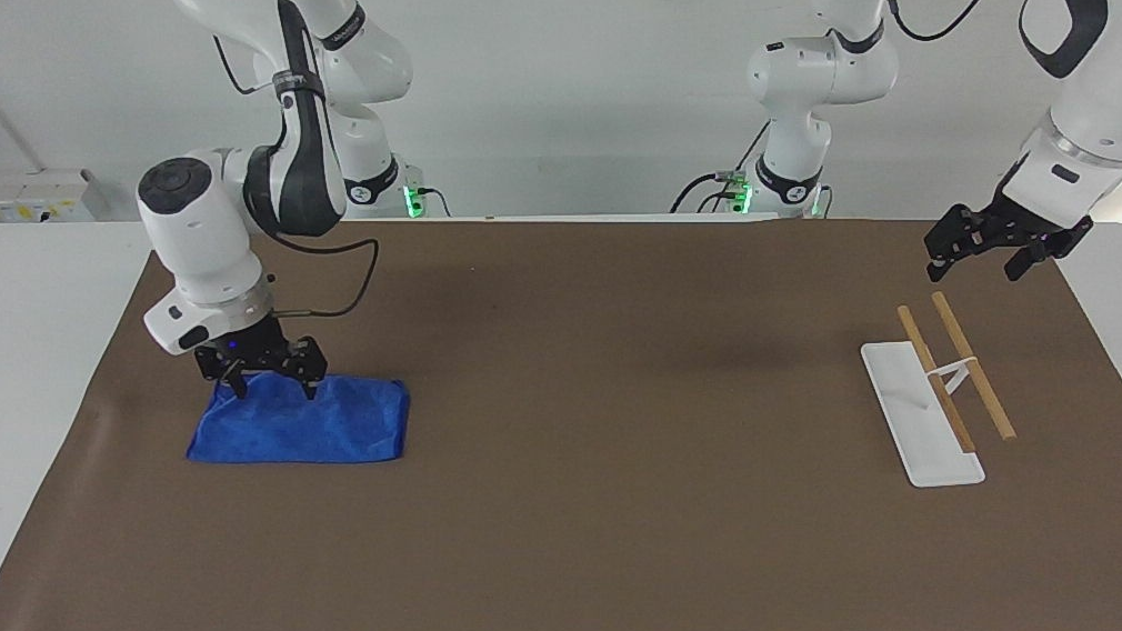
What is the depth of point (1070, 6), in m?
0.548
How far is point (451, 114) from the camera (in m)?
1.768
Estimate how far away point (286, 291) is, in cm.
113.6
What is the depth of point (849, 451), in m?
0.976
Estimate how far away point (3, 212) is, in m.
1.861
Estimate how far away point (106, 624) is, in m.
0.823
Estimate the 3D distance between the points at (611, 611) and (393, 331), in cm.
55.1
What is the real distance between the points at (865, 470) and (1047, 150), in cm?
50.7
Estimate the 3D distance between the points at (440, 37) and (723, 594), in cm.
138.5
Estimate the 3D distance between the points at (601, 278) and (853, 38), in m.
0.543
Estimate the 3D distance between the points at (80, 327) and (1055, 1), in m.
1.320
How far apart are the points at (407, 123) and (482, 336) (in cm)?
95.4
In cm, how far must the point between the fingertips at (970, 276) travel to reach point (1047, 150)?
21.0
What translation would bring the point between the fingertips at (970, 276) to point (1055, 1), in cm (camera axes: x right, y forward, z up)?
-4.8, -20.8, 20.3
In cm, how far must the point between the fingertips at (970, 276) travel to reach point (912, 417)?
30.5
